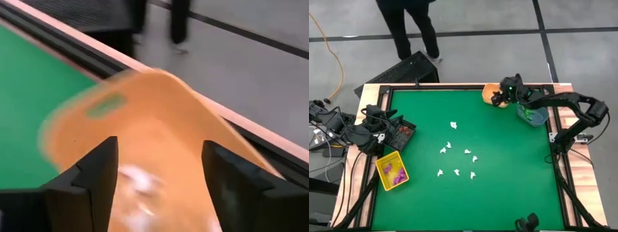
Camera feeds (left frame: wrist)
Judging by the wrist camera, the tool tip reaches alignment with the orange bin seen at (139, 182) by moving down.
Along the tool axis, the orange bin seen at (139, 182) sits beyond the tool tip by 4.7 cm.
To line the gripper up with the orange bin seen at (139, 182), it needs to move 1.2 cm left.
